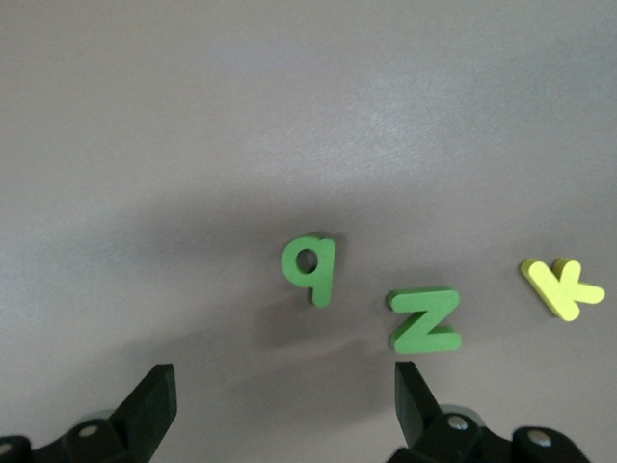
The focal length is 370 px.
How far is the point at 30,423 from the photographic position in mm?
193

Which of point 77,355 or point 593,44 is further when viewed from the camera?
point 77,355

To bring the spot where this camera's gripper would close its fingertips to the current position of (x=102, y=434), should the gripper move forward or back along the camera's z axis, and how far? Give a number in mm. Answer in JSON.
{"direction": "back", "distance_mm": 62}

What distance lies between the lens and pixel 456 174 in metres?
0.174

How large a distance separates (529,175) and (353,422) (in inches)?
5.84

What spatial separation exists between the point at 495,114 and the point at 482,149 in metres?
0.017

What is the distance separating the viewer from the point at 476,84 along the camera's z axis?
0.555ft

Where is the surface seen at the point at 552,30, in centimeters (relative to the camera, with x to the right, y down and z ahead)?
(10.9, -9.1, 16.6)

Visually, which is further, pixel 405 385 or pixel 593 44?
pixel 593 44

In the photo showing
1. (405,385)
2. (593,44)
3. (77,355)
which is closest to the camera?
(405,385)

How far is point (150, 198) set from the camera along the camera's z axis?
0.585 ft

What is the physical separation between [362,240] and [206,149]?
85 mm

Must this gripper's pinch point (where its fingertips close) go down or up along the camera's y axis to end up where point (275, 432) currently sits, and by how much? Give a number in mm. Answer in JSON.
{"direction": "down", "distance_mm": 43}

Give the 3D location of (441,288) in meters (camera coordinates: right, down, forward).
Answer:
(0.063, 0.027, 0.179)

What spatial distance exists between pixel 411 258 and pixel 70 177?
16.8 cm

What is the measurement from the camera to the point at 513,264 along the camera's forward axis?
179 millimetres

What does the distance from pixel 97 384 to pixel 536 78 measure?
26.0cm

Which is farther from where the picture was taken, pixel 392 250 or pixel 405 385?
pixel 392 250

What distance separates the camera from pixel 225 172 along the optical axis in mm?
176

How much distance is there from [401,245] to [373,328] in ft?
0.142

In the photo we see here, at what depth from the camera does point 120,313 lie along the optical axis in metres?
0.185

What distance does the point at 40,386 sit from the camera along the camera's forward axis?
0.190m

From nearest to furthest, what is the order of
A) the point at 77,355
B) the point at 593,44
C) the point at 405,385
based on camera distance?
1. the point at 405,385
2. the point at 593,44
3. the point at 77,355

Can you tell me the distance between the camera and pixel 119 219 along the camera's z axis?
0.590 ft

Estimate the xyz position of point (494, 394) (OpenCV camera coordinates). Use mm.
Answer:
(92, 81, 186)

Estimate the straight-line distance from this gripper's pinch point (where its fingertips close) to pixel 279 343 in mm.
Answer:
23

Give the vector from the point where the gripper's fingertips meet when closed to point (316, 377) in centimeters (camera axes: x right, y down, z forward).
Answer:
(1.4, 1.3, 2.3)
